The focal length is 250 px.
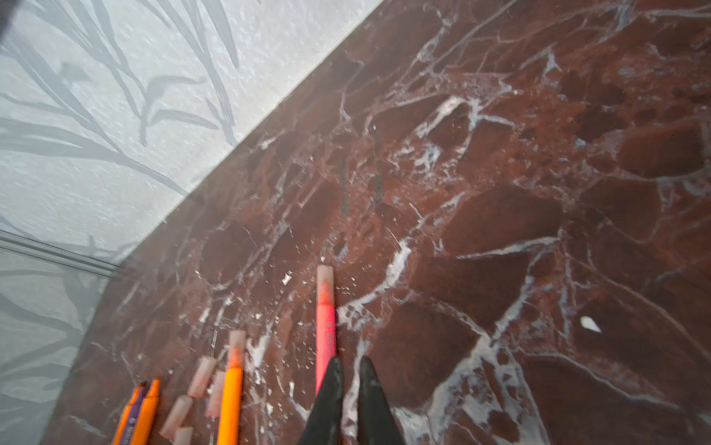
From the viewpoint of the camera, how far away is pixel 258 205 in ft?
1.276

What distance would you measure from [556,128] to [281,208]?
0.295 metres

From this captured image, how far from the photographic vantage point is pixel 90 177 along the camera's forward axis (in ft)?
1.942

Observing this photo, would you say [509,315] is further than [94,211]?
No

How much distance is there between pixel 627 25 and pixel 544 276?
18.6 cm

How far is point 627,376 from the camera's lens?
0.113 m

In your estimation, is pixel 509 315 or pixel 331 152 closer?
pixel 509 315

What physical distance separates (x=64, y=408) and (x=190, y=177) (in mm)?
515

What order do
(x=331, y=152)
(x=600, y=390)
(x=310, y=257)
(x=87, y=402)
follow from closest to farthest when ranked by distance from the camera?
(x=600, y=390)
(x=310, y=257)
(x=331, y=152)
(x=87, y=402)

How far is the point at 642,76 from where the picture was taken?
0.161 meters

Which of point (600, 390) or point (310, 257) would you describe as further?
point (310, 257)

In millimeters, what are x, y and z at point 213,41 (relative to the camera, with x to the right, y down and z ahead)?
(-248, -322, 469)

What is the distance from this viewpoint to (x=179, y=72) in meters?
0.491

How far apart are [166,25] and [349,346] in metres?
0.580

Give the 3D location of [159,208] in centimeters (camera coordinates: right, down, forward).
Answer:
(-51.3, -4.1, 68.6)

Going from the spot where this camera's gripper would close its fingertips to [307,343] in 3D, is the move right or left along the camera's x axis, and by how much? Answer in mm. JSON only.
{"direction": "left", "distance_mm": 34}

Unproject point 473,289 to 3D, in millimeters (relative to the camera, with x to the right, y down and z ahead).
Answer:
(84, 40, 165)

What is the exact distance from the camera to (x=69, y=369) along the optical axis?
0.625 meters

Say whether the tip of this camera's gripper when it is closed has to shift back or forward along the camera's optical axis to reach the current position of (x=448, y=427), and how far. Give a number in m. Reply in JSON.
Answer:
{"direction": "forward", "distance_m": 0.048}

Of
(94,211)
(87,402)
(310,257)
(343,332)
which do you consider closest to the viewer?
(343,332)

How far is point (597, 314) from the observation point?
5.01 inches

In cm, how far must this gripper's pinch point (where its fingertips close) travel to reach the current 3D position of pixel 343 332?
11.8

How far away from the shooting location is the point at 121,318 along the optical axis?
53.4 centimetres

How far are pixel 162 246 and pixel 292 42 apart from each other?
0.503 m

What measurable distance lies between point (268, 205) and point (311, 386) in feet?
0.790

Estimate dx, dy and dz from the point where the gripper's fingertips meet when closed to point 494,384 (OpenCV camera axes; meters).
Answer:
(0.084, 0.033, 0.045)

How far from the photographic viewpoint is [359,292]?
215 mm
